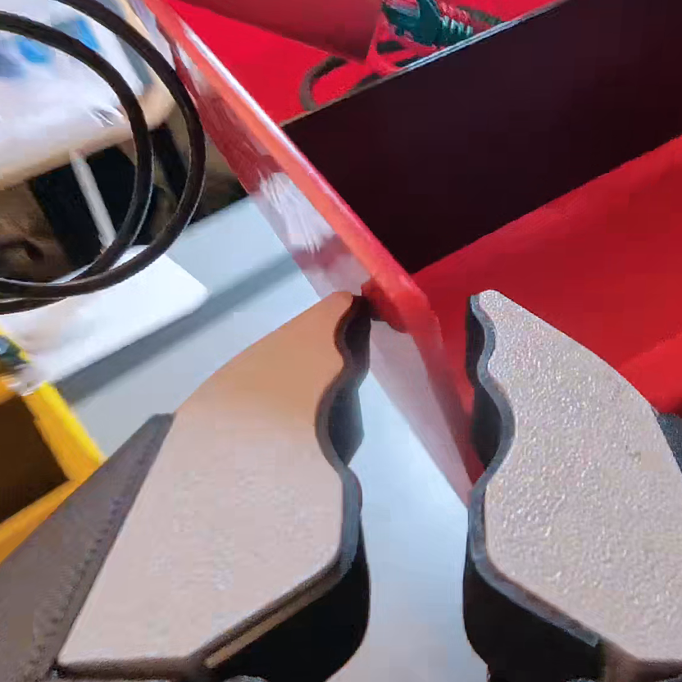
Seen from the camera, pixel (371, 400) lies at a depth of 0.426m.
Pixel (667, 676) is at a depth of 0.059m.
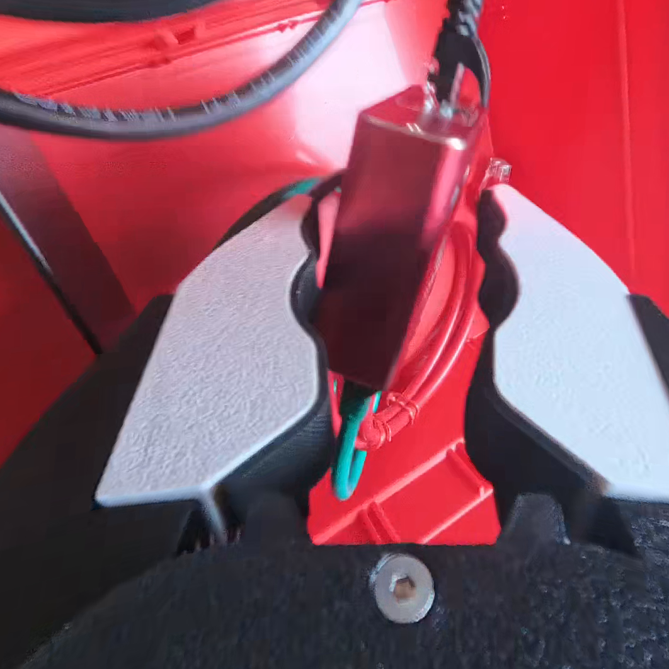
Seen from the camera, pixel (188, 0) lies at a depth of 0.084m.
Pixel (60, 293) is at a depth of 0.145m.
